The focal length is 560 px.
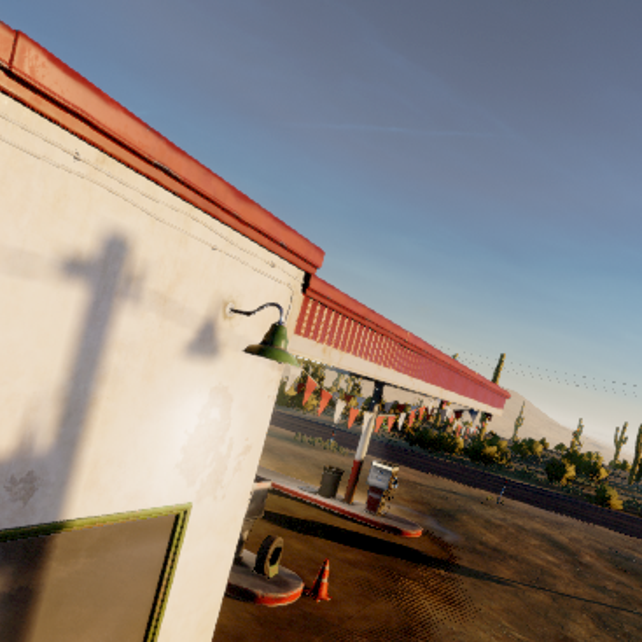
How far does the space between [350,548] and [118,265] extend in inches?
426

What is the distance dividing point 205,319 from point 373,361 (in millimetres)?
3476

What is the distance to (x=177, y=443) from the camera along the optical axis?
446 centimetres

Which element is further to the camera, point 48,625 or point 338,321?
point 338,321

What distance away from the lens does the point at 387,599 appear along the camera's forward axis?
10009 millimetres

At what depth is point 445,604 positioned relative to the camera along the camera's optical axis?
10.5m

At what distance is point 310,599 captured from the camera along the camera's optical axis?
923cm

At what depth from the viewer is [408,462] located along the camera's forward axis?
2810cm

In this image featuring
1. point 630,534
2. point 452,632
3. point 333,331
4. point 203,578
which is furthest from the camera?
point 630,534

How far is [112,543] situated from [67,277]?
2.00m

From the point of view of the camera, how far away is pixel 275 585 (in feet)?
29.6

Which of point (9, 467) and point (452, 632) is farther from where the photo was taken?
point (452, 632)

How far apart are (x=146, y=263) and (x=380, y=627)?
7705 millimetres

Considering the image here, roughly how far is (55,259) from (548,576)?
48.9 feet

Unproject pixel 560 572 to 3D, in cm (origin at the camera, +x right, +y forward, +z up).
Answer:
(686, 1452, -720)

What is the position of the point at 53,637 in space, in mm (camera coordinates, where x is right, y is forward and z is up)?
(-1851, 3782, -2212)

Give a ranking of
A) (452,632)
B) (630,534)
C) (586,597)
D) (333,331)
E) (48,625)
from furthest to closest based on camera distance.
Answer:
(630,534)
(586,597)
(452,632)
(333,331)
(48,625)

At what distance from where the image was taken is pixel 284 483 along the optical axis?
17074 mm

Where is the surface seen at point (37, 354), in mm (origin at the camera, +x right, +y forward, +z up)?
(-1589, 3357, -221)

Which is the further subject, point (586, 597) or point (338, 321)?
point (586, 597)

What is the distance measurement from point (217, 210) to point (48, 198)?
1.28 metres

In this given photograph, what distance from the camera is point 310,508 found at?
15.6 meters

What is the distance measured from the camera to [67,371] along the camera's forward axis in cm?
354
